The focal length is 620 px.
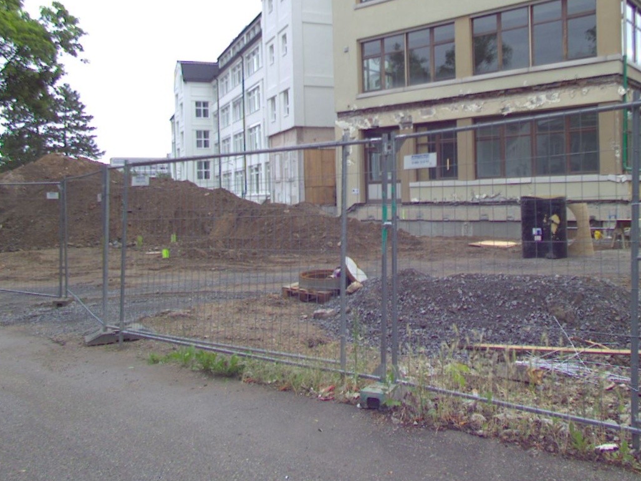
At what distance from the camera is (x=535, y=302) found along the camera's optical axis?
6941 mm

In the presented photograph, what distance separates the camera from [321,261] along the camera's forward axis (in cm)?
1597

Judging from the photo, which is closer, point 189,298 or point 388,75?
point 189,298

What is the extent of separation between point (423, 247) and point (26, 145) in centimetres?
7209

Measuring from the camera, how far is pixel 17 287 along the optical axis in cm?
1291

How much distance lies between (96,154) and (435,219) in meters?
62.8

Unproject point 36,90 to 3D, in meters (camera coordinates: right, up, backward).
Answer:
(-9.74, 5.00, -21.34)

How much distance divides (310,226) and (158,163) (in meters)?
12.2

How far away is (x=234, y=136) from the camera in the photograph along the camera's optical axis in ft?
238

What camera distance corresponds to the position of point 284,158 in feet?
146

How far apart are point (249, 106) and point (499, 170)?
140 ft

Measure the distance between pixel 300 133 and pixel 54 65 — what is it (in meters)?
20.7

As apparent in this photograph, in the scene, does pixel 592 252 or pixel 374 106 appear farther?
pixel 374 106

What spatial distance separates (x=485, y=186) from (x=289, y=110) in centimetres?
2045

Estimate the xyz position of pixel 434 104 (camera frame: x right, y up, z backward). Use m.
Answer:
(5.04, 5.79, -26.82)

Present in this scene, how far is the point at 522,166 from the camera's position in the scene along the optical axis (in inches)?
1194

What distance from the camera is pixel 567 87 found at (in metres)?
23.1

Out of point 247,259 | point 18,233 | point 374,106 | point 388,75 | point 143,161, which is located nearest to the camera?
point 143,161

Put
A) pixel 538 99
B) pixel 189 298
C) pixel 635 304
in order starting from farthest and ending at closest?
pixel 538 99 > pixel 189 298 > pixel 635 304

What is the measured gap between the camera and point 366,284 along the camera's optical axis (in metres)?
8.70

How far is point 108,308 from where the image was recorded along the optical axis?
10.0 m

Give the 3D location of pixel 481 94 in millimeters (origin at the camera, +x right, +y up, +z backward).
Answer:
(6690, 5862, -25257)

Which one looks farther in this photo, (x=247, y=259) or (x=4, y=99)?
(x=4, y=99)
